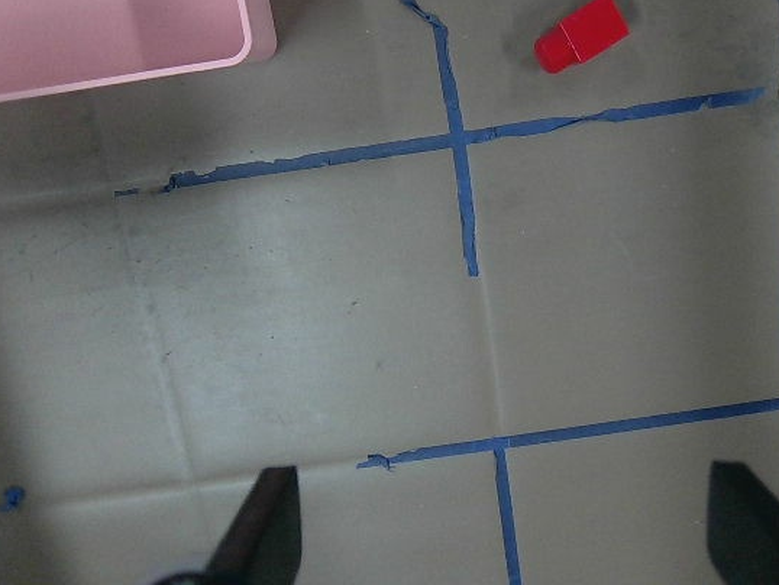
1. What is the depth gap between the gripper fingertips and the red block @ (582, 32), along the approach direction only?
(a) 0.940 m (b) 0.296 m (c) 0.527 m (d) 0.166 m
(b) 0.296 m
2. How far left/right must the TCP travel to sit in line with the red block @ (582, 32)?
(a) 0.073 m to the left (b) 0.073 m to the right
(b) 0.073 m to the right
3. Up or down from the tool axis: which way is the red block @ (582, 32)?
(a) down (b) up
(b) up
